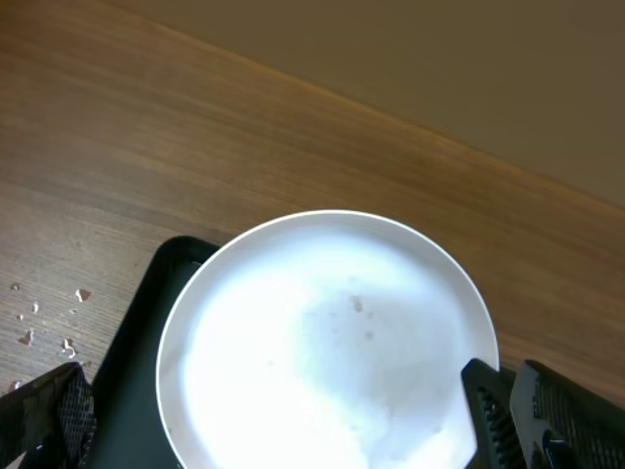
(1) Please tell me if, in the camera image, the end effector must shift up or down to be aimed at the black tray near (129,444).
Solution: Down
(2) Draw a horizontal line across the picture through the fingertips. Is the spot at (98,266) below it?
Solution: No
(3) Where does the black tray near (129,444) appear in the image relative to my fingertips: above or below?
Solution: Below
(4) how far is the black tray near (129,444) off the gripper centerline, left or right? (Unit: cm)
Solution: Left 13.2 cm
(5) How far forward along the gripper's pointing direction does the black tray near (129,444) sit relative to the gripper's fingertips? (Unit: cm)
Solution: 14.6 cm
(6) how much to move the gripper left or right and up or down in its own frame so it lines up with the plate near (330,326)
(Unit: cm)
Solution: Right 1.7 cm and down 8.3 cm
